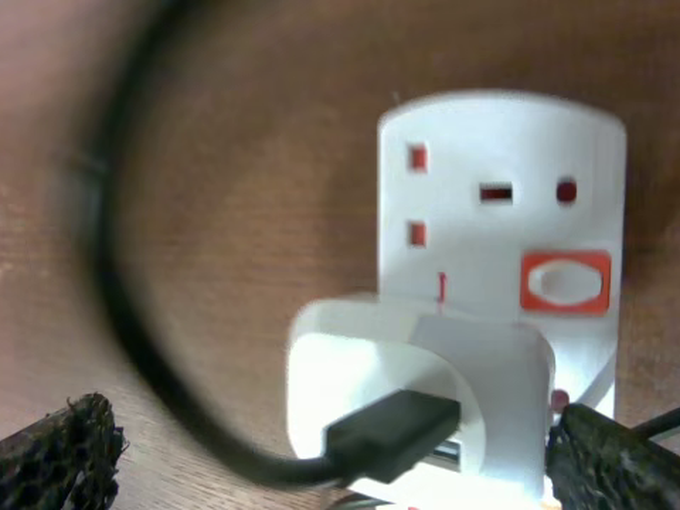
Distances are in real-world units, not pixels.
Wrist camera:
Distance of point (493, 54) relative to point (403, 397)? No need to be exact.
around 113 mm

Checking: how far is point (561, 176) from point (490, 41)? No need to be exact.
around 59 mm

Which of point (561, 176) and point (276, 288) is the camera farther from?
point (276, 288)

